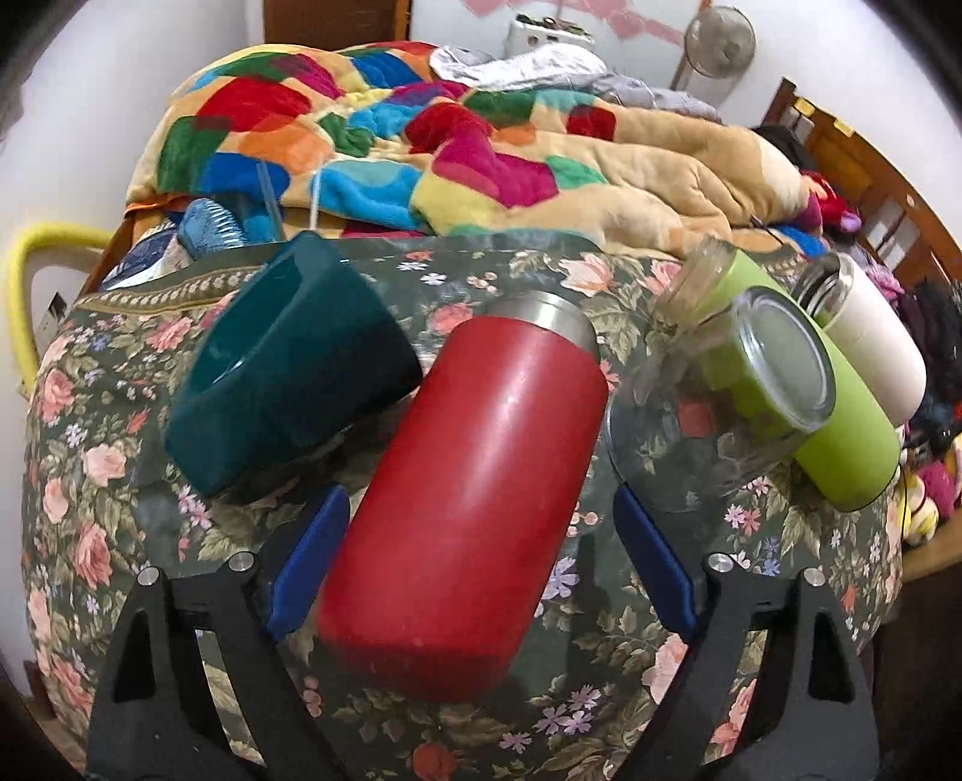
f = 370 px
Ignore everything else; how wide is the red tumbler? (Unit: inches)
2.2

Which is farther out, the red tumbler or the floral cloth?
floral cloth

